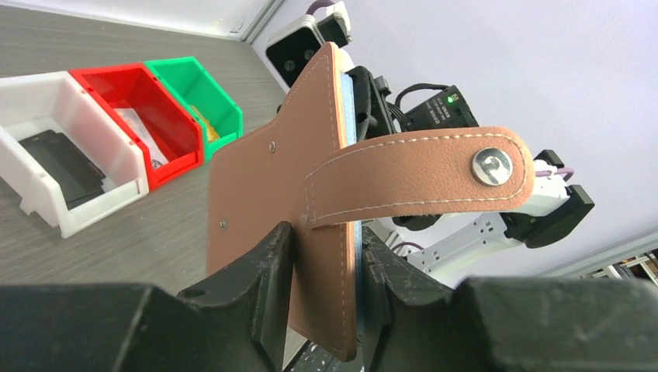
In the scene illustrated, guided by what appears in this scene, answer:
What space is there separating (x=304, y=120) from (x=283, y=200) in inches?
1.44

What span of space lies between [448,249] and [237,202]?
0.474 meters

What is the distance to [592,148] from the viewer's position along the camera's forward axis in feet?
2.356

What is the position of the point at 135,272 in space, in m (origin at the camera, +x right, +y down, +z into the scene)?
(-0.250, 0.109, 0.430)

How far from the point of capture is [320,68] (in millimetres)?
134

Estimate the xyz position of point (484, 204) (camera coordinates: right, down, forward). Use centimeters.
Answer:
(4.4, 0.5, 9.4)

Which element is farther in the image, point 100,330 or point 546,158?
point 546,158

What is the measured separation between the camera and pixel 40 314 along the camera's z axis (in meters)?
0.032

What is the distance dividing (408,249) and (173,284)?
2.189 ft

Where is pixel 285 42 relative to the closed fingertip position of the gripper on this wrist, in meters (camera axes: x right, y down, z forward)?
(-0.028, -0.123, 0.092)

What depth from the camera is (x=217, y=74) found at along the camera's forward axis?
0.800 metres

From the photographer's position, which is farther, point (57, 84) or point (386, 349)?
point (57, 84)

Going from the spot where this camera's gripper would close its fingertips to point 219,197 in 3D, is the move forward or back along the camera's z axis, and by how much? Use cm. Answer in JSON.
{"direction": "forward", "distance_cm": 5.4}

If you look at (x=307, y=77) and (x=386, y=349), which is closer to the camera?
(x=386, y=349)

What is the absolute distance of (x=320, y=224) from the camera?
4.74 inches

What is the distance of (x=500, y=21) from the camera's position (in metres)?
0.728

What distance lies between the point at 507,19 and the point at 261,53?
661mm

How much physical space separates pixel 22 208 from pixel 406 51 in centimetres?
79.4

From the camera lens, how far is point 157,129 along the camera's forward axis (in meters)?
0.565

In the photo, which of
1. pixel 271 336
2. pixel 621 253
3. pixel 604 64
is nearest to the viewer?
pixel 271 336

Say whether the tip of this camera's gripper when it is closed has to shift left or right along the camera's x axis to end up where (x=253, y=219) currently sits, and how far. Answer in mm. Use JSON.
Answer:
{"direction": "left", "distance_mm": 36}

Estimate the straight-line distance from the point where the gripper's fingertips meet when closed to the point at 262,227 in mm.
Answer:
34

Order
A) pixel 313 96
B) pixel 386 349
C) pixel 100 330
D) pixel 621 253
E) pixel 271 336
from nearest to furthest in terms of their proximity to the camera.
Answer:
pixel 100 330 → pixel 386 349 → pixel 271 336 → pixel 313 96 → pixel 621 253

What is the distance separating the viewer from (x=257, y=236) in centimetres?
16.8

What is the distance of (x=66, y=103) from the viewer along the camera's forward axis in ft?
1.441

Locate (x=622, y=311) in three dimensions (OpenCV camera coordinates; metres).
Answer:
(0.029, 0.012, 0.032)

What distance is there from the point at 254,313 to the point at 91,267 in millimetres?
434
